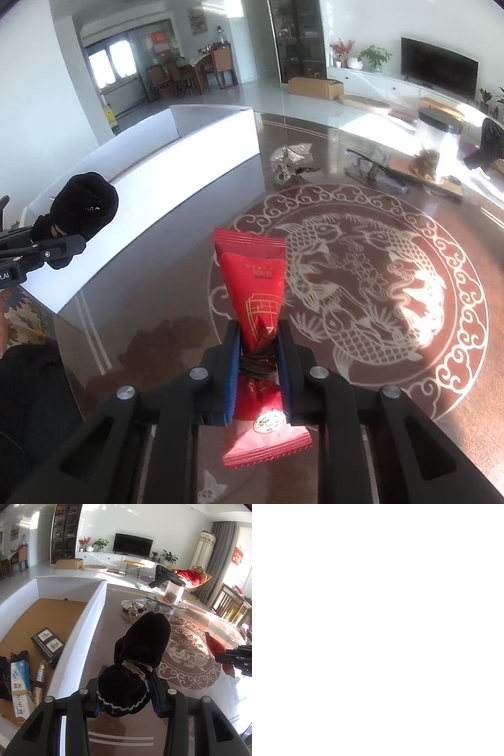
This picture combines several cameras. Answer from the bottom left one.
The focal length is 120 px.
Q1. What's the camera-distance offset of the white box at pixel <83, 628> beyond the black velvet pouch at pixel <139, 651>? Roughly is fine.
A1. Roughly 4 inches.

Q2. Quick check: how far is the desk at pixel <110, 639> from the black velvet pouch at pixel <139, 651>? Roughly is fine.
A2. That's roughly 8 inches.

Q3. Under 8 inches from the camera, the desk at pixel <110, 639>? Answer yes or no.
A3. no

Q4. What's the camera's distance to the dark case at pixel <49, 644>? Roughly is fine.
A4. Estimated at 9 inches.

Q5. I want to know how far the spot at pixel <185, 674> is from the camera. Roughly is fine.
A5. 11 inches.

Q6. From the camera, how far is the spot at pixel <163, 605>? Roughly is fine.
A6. It's about 21 inches away.

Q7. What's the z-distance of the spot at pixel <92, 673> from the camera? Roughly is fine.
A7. It's about 9 inches away.

